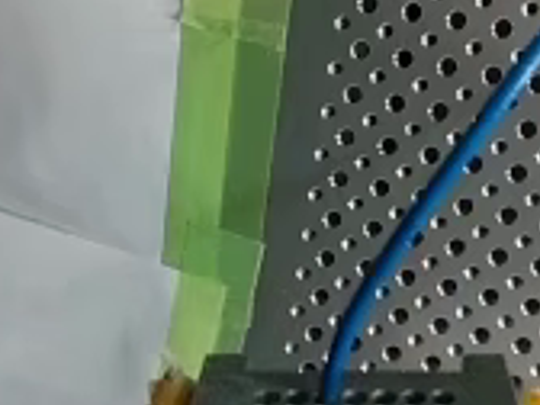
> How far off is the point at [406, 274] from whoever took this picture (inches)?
Close to 18.0 inches.
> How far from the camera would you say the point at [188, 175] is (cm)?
47.7 centimetres from the camera.
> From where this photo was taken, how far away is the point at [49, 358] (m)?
About 0.532 metres from the camera.
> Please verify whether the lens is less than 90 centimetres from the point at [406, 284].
Yes.
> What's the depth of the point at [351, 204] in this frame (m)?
0.456 metres, roughly.
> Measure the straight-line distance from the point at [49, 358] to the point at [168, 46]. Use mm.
That's roughly 186 millimetres.
